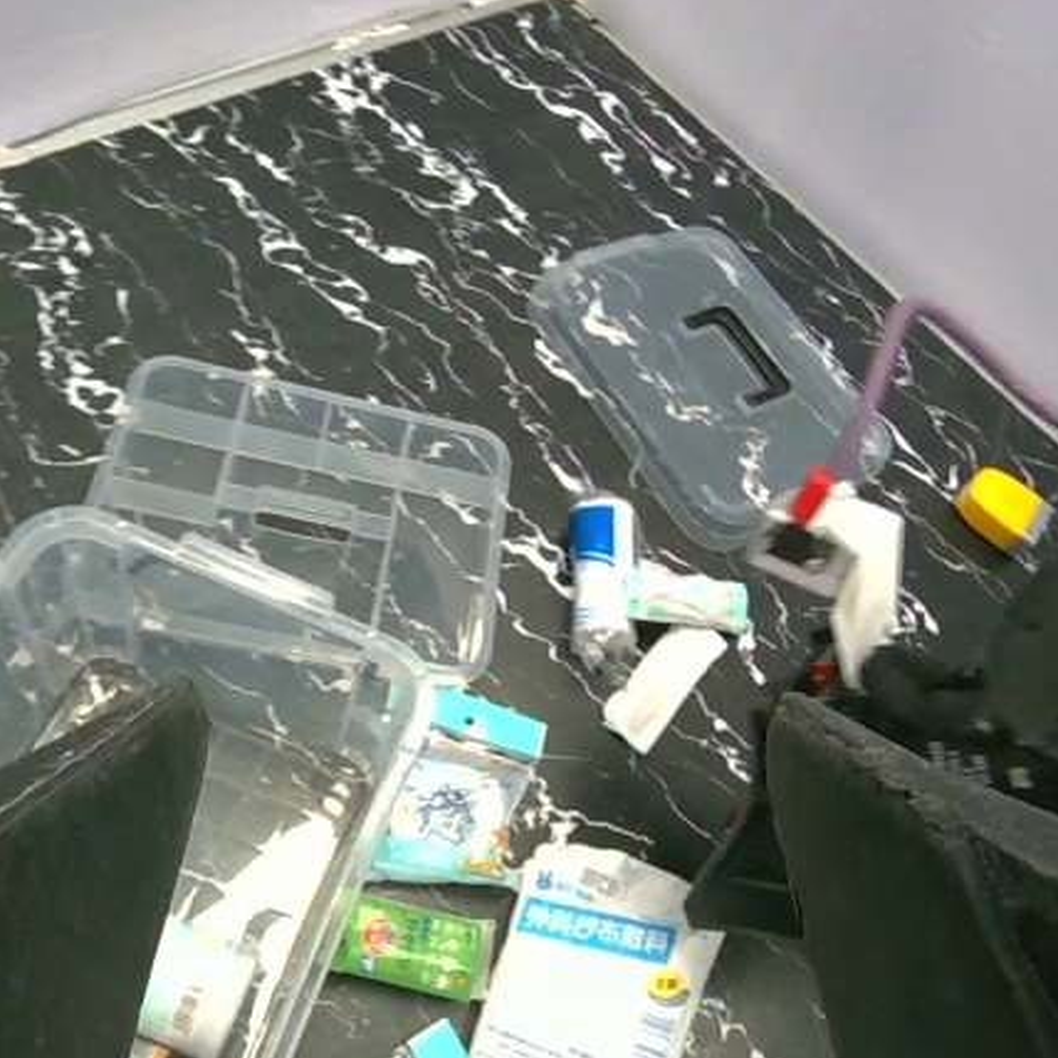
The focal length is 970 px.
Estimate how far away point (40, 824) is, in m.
0.096
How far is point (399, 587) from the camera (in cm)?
51.1
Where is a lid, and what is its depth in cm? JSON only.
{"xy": [715, 386], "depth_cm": 63.5}
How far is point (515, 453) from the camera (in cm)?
57.2
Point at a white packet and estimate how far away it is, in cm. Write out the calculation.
Position in the image: (599, 977)
Edges: (499, 955), (691, 1020)
Apparent size = √((691 - 499)² + (1020 - 955)²) = 203 px
True size ≈ 8.9 cm
Distance from the camera = focal length · true size / apparent size = 970 · 8.9 / 203 = 42.5 cm
